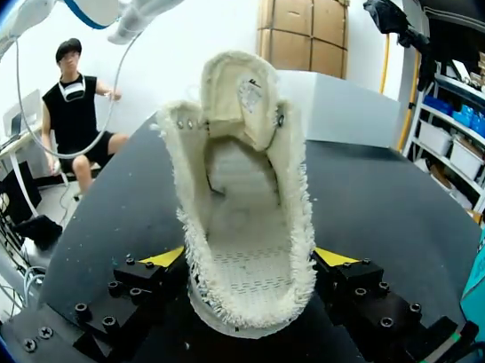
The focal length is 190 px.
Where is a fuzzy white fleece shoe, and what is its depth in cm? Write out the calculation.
Pixel: (258, 257)
Endpoints: (181, 206), (305, 183)
Size in pixels = √((305 - 181)² + (206 - 183)²) = 126 px
Actual size ≈ 7.0 cm
Depth = focal length × actual size / size in pixels = 190 × 7.0 / 126 = 10.6 cm
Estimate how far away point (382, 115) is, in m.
0.366
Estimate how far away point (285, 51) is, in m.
1.168
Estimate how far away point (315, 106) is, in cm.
33.4
